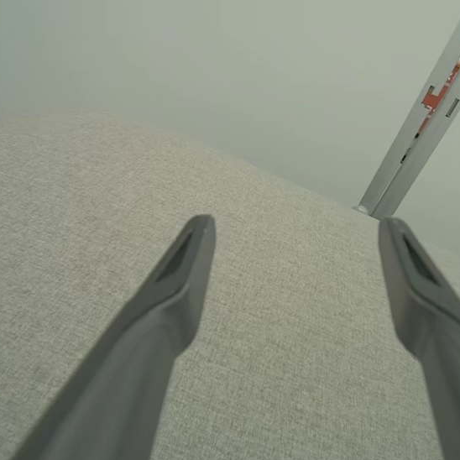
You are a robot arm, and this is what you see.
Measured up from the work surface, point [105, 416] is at 13.8 cm.
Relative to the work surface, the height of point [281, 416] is 0.0 cm.
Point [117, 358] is 13.9 cm above the work surface.
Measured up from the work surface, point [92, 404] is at 13.8 cm.
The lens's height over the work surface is 19.8 cm.
